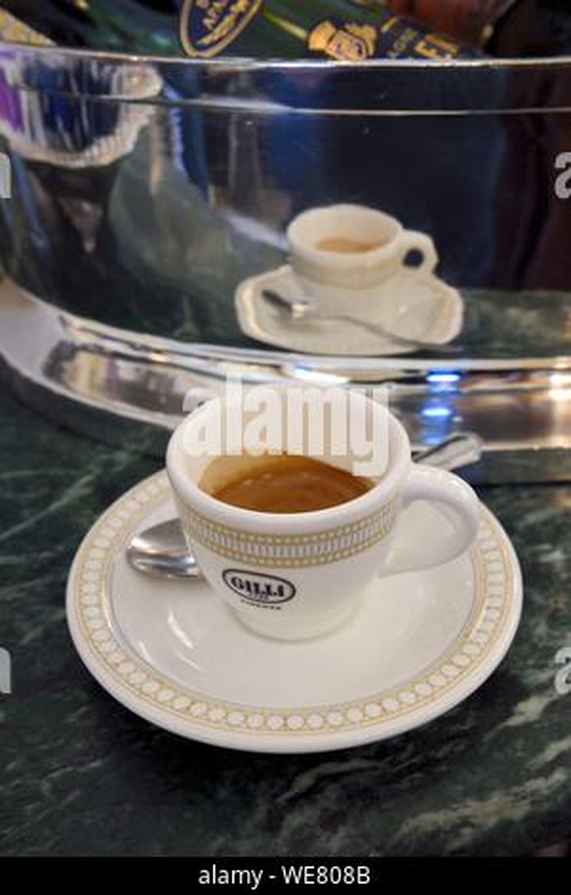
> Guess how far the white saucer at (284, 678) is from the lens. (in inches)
Approximately 15.7 in
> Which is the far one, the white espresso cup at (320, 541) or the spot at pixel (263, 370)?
The spot at pixel (263, 370)
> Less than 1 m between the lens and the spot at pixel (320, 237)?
Yes
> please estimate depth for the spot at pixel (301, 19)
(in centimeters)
Approximately 48.9 cm
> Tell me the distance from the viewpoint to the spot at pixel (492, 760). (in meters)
Approximately 0.400 m
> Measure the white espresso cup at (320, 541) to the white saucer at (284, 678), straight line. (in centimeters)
Approximately 4.3 cm
